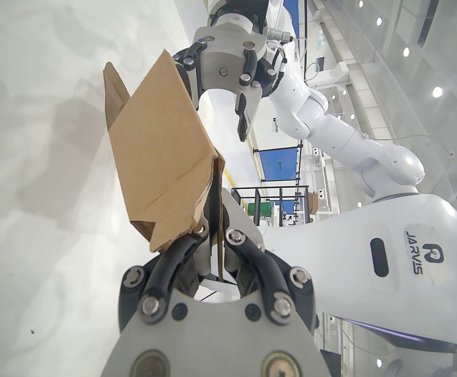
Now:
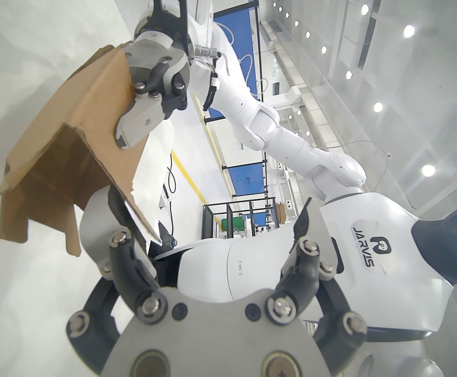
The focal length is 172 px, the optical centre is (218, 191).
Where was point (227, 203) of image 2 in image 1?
[256, 188]
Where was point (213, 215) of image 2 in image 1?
[241, 198]
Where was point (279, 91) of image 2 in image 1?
[323, 67]
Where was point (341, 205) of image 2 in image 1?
[394, 205]
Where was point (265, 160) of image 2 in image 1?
[300, 145]
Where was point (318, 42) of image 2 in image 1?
[372, 13]
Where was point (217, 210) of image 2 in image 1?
[245, 194]
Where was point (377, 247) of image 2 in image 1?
[429, 255]
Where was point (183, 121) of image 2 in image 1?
[217, 100]
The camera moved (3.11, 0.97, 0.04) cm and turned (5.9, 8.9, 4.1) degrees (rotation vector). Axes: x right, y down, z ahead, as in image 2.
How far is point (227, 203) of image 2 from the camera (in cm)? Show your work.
In image 1: (256, 188)
Lens distortion: small
Corrected for the turn = (256, 188) rotated by (-5.9, -8.9, -4.1) degrees = (229, 204)
Shift in x = 229 - 227 = 2 px, too small to triangulate
Depth by eye ≈ 255.4 cm
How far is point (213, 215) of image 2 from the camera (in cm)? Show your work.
In image 1: (241, 198)
Lens distortion: small
Corrected for the turn = (241, 198) rotated by (-5.9, -8.9, -4.1) degrees = (215, 215)
Shift in x = 215 - 213 = 2 px, too small to triangulate
Depth by eye ≈ 288.6 cm
